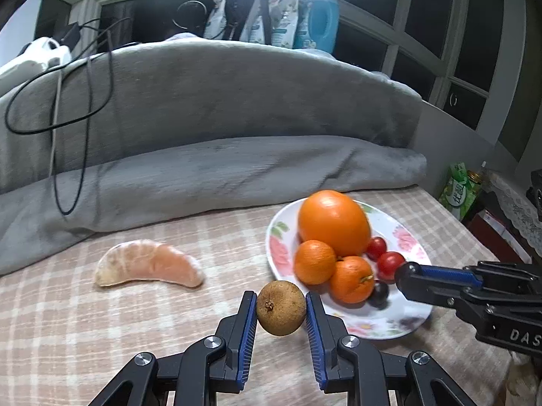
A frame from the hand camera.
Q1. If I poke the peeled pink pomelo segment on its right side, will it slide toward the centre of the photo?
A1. no

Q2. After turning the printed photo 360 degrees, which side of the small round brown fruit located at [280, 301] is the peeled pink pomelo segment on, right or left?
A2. left

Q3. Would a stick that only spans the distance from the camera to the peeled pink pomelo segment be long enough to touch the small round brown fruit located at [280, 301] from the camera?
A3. yes

